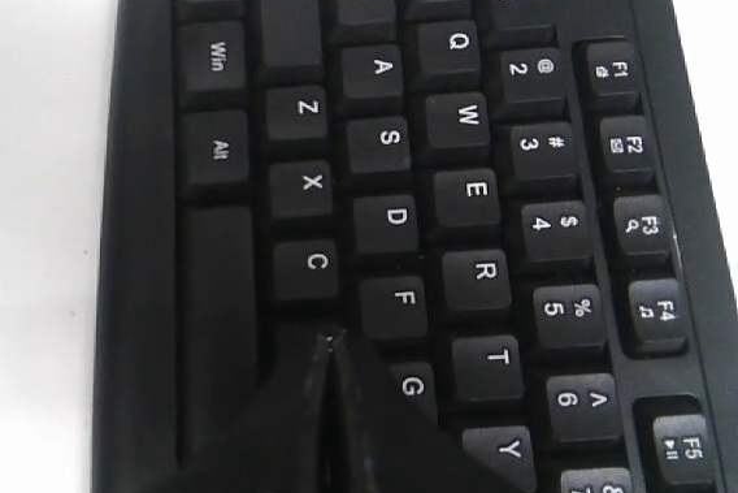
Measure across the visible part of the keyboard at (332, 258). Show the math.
True size ≈ 14.1 cm
Edges: (101, 258), (724, 258)
Apparent size = 724 - 101 = 623 px
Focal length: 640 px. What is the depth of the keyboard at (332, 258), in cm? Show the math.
Distance from the camera = focal length · true size / apparent size = 640 · 14.1 / 623 = 14.5 cm
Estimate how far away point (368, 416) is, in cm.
8.4
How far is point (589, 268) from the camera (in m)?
0.143
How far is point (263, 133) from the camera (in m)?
0.150
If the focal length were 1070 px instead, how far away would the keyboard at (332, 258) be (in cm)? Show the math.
Distance from the camera = focal length · true size / apparent size = 1070 · 14.1 / 623 = 24.2 cm
